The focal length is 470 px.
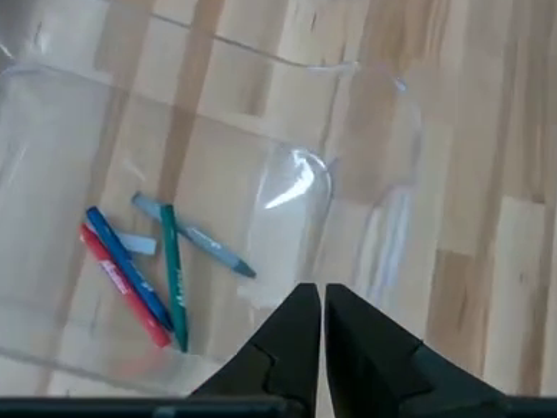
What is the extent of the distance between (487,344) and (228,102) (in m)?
0.238

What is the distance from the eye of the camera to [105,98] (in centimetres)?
30.1

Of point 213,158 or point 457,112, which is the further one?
point 457,112

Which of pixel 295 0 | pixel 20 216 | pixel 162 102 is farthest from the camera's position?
pixel 295 0

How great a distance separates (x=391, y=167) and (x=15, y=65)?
0.827ft

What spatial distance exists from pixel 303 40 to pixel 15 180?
20.8 cm

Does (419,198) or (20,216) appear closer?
(20,216)

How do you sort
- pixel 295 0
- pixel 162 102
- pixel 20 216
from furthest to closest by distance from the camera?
pixel 295 0, pixel 162 102, pixel 20 216

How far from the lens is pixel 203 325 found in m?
0.284

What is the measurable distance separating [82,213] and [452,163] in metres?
0.250

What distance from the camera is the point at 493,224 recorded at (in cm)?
32.4

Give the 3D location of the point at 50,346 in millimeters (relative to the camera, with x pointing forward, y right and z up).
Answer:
(269, -133, -81)

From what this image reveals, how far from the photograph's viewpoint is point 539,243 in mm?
327

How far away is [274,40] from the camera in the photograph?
32.5 cm

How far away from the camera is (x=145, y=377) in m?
0.273

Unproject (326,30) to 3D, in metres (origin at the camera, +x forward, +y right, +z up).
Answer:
(0.332, 0.034, 0.125)

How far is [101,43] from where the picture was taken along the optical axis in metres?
0.307

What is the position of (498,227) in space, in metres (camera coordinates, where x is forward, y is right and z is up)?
(0.325, 0.156, -0.013)

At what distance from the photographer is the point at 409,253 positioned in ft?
1.023

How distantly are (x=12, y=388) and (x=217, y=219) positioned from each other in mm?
153

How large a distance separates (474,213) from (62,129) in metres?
0.279

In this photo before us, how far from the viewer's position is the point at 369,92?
1.079 ft

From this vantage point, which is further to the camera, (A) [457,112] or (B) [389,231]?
(A) [457,112]
